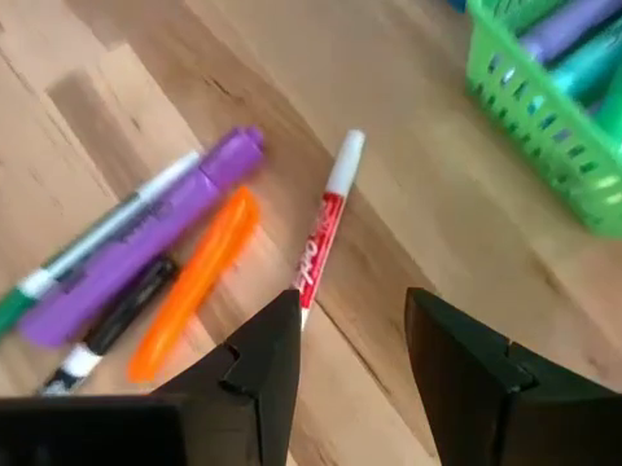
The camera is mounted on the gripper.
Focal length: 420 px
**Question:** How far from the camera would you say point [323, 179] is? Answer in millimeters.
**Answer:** 186 mm.

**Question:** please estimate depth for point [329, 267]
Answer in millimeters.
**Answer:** 180 mm.

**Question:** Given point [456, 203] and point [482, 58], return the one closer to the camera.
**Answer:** Point [482, 58].

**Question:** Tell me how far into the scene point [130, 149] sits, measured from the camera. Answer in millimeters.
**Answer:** 192 mm.

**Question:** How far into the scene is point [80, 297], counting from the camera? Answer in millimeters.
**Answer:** 167 mm.

